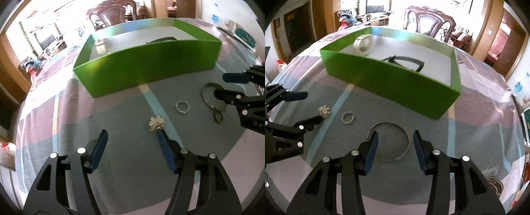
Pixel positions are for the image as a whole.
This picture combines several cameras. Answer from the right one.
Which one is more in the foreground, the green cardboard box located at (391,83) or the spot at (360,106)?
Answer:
The closer one is the green cardboard box located at (391,83).
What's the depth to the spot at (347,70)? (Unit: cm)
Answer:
Its depth is about 16.5 centimeters.
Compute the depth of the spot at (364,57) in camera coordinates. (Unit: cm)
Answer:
Close to 12.8 centimeters.
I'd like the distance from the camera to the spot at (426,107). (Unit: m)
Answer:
0.154 meters, roughly.
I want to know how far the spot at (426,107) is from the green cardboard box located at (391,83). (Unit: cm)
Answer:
Looks like 6.5 centimeters.
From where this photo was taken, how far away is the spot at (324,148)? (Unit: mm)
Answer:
Depth: 120 millimeters.
